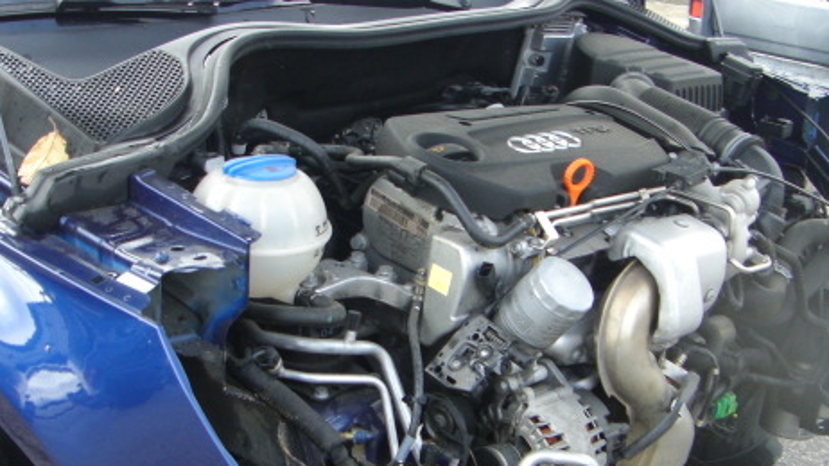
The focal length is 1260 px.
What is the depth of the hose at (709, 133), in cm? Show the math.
Opposite edges: (628, 72), (783, 212)
Physical size: about 29.7 cm
Size in pixels = sqrt((783 - 628)^2 + (212 - 72)^2) = 209 px
Distance from the camera = focal length * physical size / size in pixels = 1260 * 29.7 / 209 = 179.1 cm
